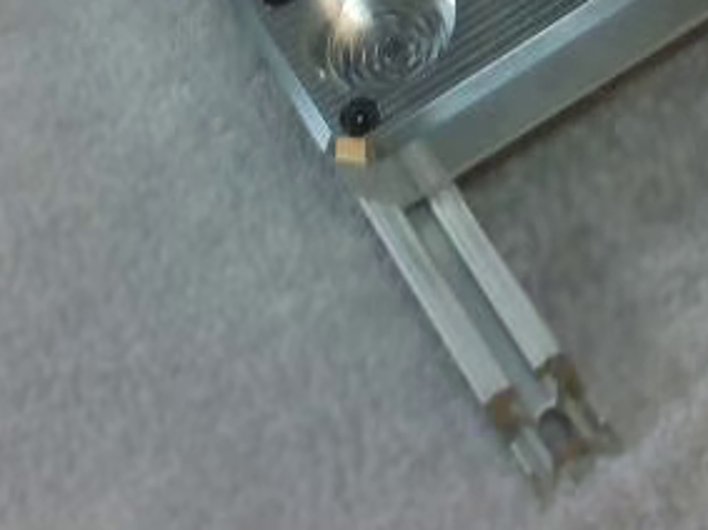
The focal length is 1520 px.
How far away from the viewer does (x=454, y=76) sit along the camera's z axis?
15.05 inches

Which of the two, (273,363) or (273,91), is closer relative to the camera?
(273,363)

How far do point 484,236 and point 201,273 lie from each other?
91mm

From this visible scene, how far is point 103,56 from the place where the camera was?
48.3cm

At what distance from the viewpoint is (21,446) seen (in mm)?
446

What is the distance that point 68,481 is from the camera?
0.44 meters

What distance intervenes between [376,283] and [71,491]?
0.331ft

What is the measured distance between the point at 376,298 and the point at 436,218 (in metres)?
0.03

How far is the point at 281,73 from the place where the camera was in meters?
0.40

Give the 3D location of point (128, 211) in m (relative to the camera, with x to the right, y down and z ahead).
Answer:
(-0.066, -0.016, 0.461)

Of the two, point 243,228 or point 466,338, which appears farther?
point 243,228

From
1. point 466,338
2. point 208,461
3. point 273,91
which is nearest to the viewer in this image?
point 466,338

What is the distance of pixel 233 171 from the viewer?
0.46m

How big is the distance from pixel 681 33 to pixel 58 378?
20.1cm

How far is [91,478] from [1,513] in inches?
1.05

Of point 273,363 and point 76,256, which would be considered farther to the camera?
point 76,256

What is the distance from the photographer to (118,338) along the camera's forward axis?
1.471 ft

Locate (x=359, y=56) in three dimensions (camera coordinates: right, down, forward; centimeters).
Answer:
(0.1, -5.4, 39.6)

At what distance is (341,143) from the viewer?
1.259 feet

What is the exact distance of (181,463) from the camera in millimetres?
430

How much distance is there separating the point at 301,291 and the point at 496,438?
72mm

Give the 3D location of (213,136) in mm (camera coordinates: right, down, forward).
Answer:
(-42, -39, 462)

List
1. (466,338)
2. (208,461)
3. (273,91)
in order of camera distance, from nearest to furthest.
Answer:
(466,338) → (208,461) → (273,91)
